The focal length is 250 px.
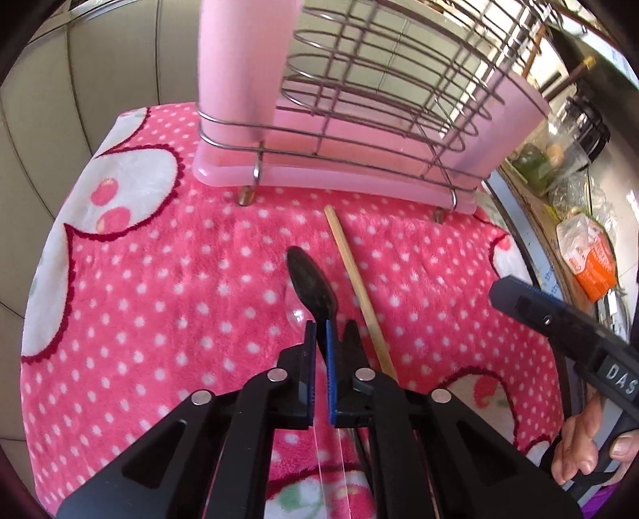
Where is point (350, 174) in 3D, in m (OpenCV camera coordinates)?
(0.022, -0.065, 0.171)

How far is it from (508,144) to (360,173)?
14.3cm

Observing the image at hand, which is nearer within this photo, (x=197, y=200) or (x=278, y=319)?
(x=278, y=319)

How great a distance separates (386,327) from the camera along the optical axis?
15.9cm

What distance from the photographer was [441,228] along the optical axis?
220 mm

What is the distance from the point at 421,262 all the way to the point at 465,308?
0.190 ft

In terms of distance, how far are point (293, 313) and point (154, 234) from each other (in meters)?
0.113

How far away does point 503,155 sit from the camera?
164 mm

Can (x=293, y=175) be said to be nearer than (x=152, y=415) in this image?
No

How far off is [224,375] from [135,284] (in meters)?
0.082

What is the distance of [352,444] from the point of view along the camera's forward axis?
4.45 inches

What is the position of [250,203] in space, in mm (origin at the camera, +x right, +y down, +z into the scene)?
(-54, -46, 181)

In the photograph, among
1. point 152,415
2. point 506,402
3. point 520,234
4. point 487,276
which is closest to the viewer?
point 152,415

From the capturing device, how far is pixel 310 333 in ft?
0.357

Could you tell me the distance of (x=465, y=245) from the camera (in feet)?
0.723

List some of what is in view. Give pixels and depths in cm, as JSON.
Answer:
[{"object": "pink towel", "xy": [159, 280], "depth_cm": 13.2}, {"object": "black spoon", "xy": [312, 286], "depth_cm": 13.2}]

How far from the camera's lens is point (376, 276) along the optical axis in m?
0.177

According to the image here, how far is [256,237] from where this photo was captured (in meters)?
0.164
